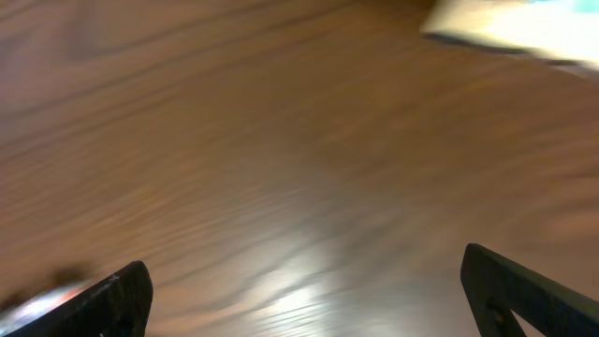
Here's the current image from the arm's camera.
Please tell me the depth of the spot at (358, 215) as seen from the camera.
It's 22.8 cm away.
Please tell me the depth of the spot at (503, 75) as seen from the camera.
It's 19.7 cm away.
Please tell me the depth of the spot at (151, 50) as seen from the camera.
It's 23.5 cm away.
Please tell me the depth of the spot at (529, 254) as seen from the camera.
It's 21.2 cm away.
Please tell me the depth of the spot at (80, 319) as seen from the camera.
It's 6.5 cm away.
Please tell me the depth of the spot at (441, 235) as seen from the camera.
It's 22.1 cm away.
